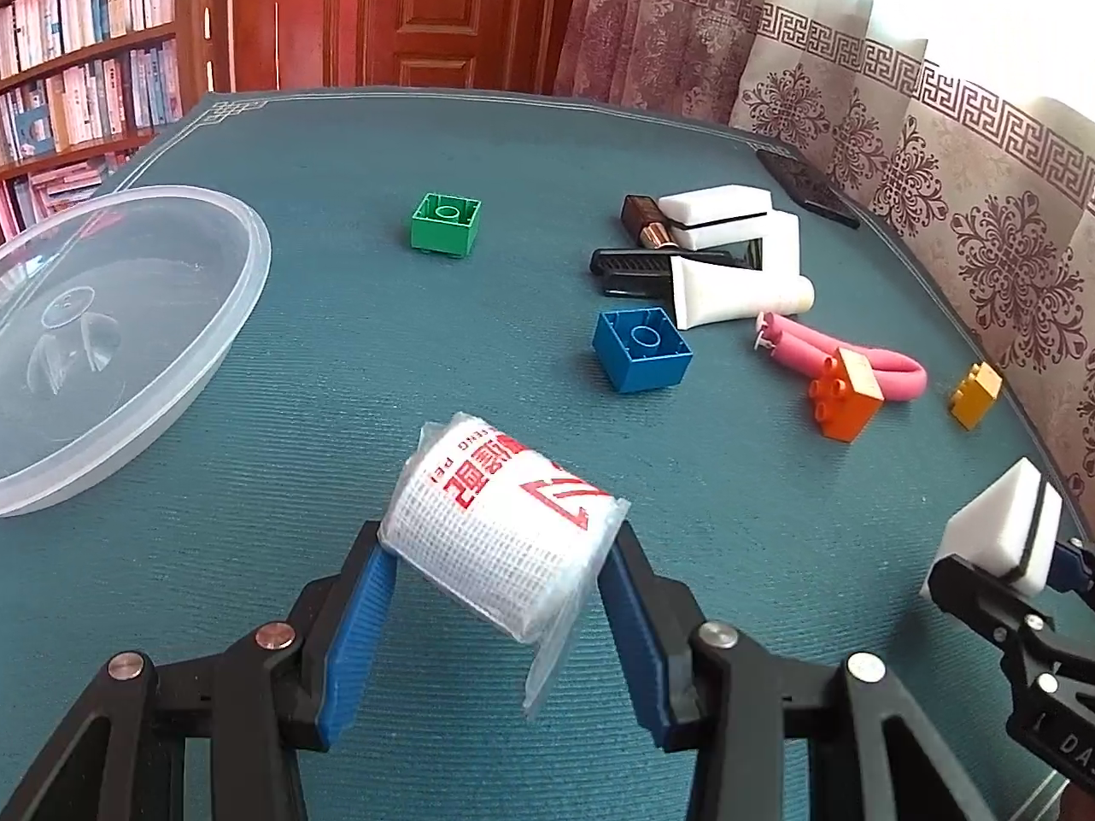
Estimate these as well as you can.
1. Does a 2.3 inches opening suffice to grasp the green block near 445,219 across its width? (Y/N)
Y
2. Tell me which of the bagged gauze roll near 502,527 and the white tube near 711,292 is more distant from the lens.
the white tube
